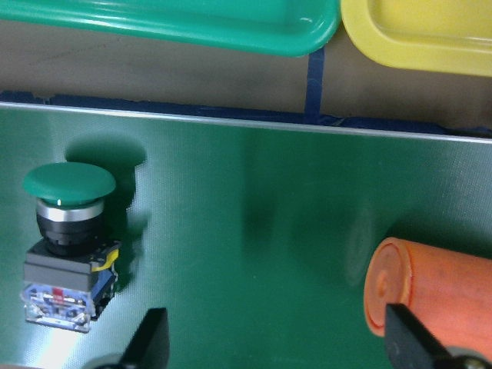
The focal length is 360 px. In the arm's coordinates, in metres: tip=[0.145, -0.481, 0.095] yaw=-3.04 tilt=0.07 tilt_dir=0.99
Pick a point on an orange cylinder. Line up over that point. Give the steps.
Orange cylinder: pixel (443, 284)
Where the gripper would land: (272, 285)
Error right in the picture ≈ 0.073 m
Error up in the picture ≈ 0.014 m
Picture right, in the arm's axes = (cos(yaw), sin(yaw)) = (cos(-3.04), sin(-3.04)) = (-0.995, -0.101)
Picture up, in the arm's axes = (-sin(yaw), cos(yaw)) = (0.101, -0.995)
Move = error right · picture right + error up · picture up = 0.073 · (-0.995, -0.101) + 0.014 · (0.101, -0.995) = (-0.071, -0.021) m
Target = tip + move = (0.145, -0.481) + (-0.071, -0.021) = (0.074, -0.502) m
Length of the move = √((-0.071)² + (-0.021)²) = 0.074 m
Lined up before the move (within 0.02 m)? 0.074 ≥ 0.02, so no
